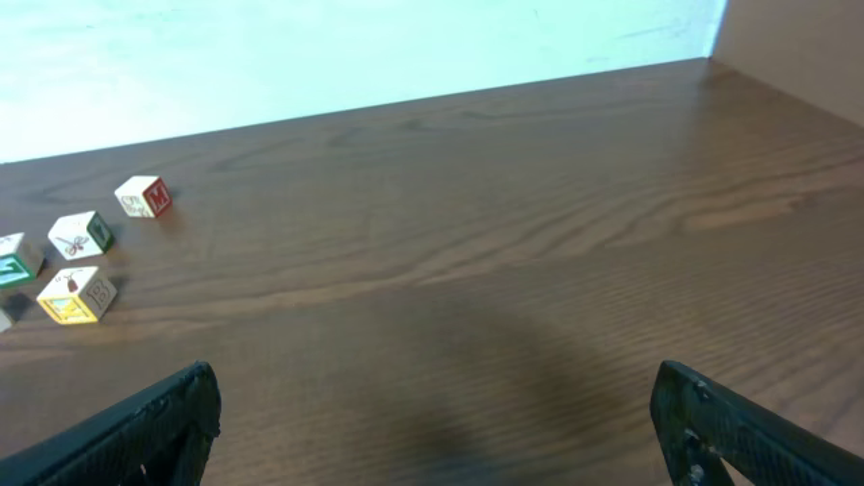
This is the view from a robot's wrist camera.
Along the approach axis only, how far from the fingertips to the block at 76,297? 19.2 cm
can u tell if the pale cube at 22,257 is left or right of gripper left
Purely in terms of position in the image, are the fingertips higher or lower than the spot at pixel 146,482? higher
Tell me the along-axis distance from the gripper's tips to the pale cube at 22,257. 24.7 cm
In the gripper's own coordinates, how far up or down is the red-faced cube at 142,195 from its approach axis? down by 5.8 cm
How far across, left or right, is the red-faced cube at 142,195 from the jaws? left by 27.0 cm
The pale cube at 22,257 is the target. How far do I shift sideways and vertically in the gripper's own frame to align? left by 33.7 cm, then down by 9.0 cm
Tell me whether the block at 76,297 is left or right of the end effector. left
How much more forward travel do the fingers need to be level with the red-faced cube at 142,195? 31.5 cm
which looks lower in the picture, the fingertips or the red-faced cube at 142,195 the fingertips
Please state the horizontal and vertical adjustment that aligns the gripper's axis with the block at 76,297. left by 25.3 cm, then down by 9.4 cm
